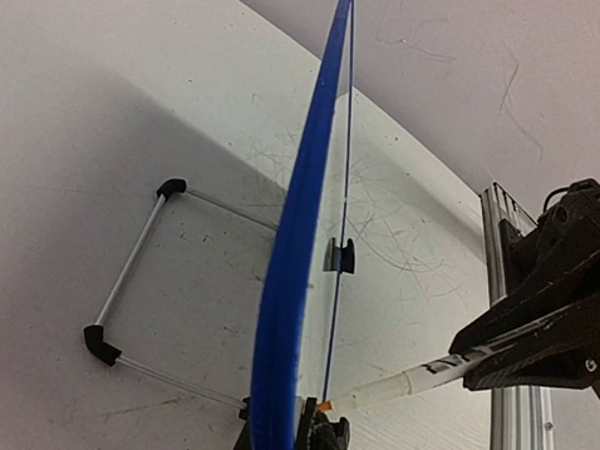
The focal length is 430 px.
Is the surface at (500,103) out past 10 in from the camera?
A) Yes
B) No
A
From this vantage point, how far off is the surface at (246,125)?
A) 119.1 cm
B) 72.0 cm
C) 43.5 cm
C
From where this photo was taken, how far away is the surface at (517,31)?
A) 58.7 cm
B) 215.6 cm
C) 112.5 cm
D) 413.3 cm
A
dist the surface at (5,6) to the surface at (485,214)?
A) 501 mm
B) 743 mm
B
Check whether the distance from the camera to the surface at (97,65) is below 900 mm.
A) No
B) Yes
B
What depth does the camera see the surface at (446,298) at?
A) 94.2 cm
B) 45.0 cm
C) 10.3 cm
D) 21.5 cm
B
